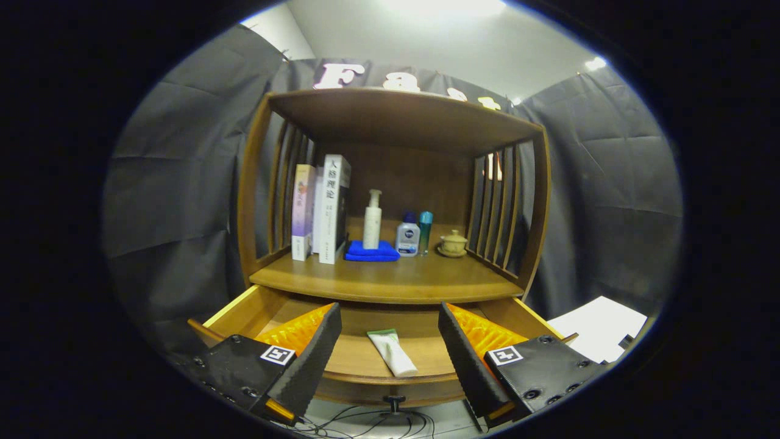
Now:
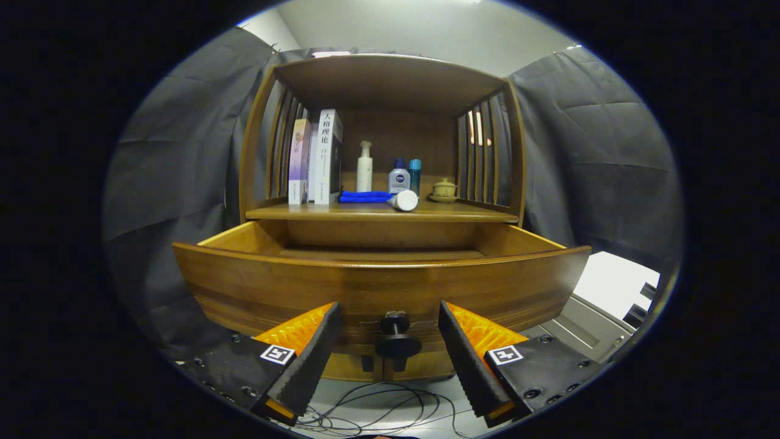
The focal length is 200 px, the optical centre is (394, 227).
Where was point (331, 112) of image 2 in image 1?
[337, 159]
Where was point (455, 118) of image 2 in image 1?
[473, 159]
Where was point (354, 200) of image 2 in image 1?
[361, 258]
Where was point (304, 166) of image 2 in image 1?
[308, 218]
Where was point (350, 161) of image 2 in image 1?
[358, 207]
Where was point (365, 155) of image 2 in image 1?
[374, 204]
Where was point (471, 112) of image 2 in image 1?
[491, 156]
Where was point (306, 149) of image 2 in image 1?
[310, 199]
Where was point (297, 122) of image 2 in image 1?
[300, 166]
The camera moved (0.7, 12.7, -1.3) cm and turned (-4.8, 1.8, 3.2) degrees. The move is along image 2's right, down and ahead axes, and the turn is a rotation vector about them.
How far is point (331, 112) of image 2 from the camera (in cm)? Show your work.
In image 1: (337, 159)
Lens distortion: too large to triangulate
Estimated depth ≈ 39.5 cm
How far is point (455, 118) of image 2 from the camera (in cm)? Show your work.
In image 1: (473, 159)
Lens distortion: too large to triangulate
Estimated depth ≈ 62.1 cm
